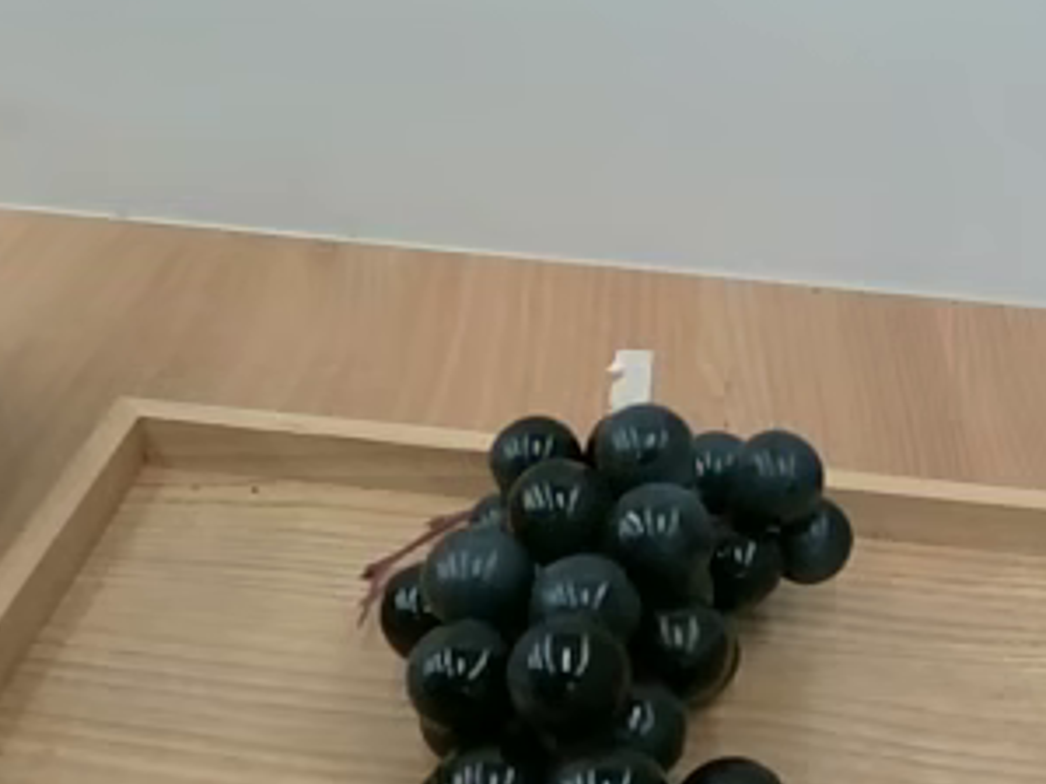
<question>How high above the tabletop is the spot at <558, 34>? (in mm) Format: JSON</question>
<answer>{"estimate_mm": 80}</answer>
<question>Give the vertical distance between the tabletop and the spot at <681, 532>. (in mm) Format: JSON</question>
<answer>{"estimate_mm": 63}</answer>
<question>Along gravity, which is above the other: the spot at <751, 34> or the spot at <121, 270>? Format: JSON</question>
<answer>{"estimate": "spot at <751, 34>"}</answer>
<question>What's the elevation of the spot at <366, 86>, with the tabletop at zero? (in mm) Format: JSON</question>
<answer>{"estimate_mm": 57}</answer>
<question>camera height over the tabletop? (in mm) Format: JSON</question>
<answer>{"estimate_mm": 220}</answer>
